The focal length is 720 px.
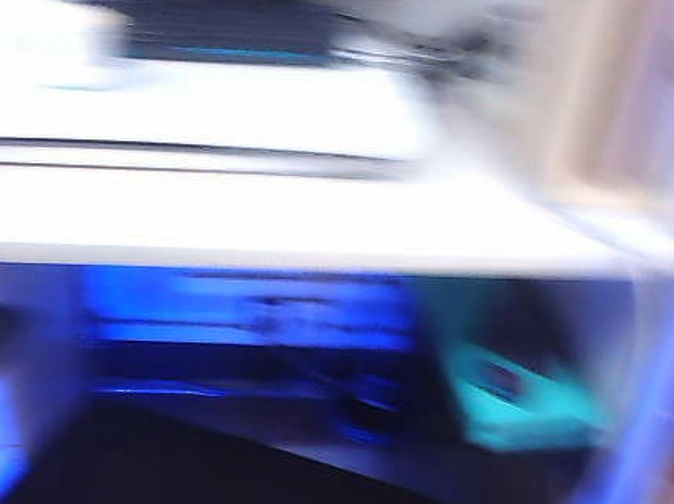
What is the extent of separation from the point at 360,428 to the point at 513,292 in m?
0.483

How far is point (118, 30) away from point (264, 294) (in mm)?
603

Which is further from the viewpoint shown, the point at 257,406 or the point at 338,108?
the point at 257,406

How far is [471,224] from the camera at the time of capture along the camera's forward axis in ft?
2.420

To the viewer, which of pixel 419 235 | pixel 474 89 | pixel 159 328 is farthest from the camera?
pixel 159 328

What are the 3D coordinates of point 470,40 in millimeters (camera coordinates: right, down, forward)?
(213, -339, 1170)

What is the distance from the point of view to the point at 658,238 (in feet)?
2.383

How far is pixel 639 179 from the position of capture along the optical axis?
30.25 inches

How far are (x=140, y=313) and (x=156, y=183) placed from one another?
72.2 centimetres

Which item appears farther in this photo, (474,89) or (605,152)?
(474,89)

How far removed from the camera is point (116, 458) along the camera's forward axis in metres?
0.766

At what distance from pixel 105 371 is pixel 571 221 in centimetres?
109.3

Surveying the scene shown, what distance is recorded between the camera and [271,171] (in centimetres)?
80.1

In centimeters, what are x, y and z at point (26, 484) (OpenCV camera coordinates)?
(-31.7, 23.7, 72.7)

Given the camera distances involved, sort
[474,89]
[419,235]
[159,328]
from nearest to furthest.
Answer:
[419,235], [474,89], [159,328]

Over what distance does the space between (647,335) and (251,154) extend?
0.462 m

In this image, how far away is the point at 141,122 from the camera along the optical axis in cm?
80.1

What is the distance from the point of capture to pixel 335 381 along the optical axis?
153.6cm

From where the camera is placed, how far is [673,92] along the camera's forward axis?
0.722 m

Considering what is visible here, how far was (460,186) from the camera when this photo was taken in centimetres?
80.9

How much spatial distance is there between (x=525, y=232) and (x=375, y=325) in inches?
29.84

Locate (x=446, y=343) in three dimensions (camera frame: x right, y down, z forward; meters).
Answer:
(0.151, 0.127, 1.005)

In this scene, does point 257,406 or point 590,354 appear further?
point 257,406
